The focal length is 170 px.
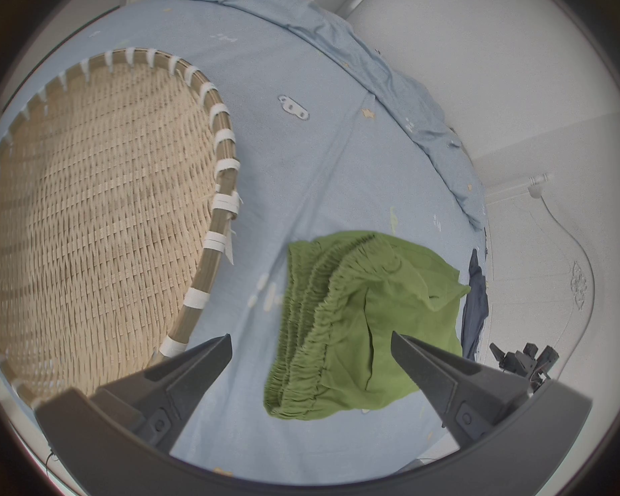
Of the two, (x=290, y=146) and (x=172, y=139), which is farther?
(x=290, y=146)

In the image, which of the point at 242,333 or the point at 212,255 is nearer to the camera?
the point at 212,255

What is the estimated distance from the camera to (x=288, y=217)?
0.177 m

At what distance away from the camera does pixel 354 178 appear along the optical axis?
9.43 inches

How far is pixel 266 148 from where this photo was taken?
17.6 centimetres

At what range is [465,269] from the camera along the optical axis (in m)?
0.466

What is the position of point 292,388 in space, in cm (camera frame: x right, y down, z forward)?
(-1.4, 11.2, 11.4)

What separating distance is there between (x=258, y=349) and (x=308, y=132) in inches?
10.39

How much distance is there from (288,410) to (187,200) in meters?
0.192

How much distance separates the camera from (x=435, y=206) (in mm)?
387

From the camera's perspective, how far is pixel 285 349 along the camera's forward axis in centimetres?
14.3

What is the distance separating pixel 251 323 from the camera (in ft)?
0.465

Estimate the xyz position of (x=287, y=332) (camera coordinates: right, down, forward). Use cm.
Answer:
(-2.0, 7.6, 14.5)

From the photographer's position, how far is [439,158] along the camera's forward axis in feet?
1.410

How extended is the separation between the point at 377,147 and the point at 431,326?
0.348 meters

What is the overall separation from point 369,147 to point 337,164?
107mm

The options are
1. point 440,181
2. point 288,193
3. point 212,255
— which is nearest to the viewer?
point 212,255

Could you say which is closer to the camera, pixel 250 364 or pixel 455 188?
pixel 250 364

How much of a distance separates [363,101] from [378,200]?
10.11 inches

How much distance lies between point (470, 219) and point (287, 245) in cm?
83.3

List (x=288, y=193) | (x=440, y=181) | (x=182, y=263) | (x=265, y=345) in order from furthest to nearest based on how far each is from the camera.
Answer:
(x=440, y=181)
(x=288, y=193)
(x=265, y=345)
(x=182, y=263)

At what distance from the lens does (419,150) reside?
1.346 ft

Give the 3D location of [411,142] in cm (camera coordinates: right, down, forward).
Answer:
(27.8, -29.2, 39.1)
